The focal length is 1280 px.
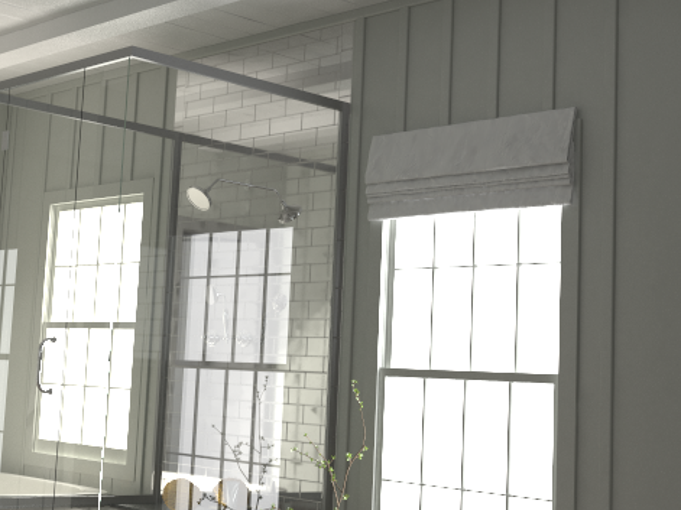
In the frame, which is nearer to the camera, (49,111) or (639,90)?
(639,90)

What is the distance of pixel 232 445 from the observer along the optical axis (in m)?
5.22

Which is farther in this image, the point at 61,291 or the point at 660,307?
the point at 61,291

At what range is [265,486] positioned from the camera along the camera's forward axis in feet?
17.5

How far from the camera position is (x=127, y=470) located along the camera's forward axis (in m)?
4.84

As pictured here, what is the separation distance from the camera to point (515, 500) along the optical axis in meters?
4.93

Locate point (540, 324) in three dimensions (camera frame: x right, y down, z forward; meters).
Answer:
(0.76, 0.26, 4.98)

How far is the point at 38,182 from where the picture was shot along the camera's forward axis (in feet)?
17.4

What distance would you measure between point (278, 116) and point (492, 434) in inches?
63.2

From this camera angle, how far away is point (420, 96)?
5.46 m

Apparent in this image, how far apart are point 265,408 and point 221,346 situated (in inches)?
13.9

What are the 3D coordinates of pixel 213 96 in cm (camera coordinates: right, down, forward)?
(-52, -66, 522)

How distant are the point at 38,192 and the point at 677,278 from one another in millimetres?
2561

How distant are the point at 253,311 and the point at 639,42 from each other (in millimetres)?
1867

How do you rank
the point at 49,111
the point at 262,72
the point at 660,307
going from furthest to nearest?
the point at 262,72
the point at 49,111
the point at 660,307

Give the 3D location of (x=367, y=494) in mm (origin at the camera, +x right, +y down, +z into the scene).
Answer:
(109, 1001, 5415)

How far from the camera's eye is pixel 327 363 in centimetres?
564

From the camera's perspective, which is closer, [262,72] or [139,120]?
[139,120]

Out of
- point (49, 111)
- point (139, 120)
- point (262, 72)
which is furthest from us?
point (262, 72)

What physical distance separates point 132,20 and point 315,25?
86 centimetres

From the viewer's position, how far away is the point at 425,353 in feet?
17.6

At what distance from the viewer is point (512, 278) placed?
16.7 feet

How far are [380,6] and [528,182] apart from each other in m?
1.20
